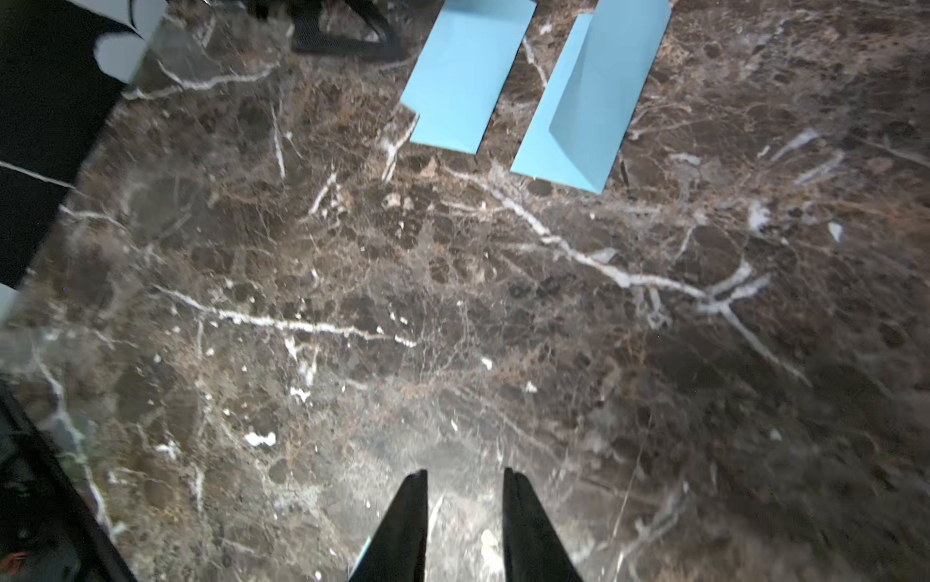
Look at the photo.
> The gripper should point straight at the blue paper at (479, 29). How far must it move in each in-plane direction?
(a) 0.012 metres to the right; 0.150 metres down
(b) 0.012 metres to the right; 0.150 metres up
b
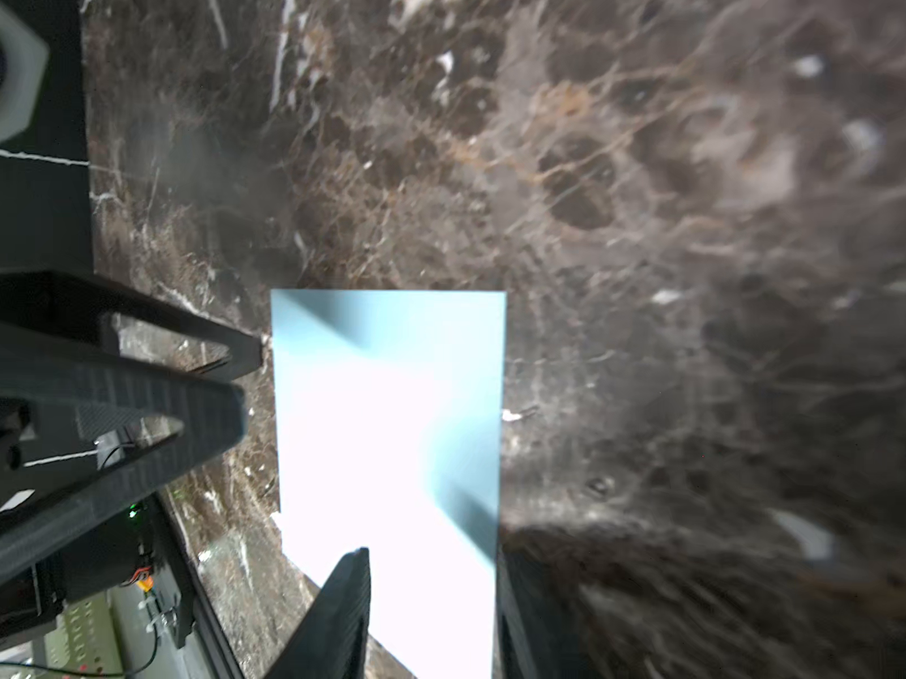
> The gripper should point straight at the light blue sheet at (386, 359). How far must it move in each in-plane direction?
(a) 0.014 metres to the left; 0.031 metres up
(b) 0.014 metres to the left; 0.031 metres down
a
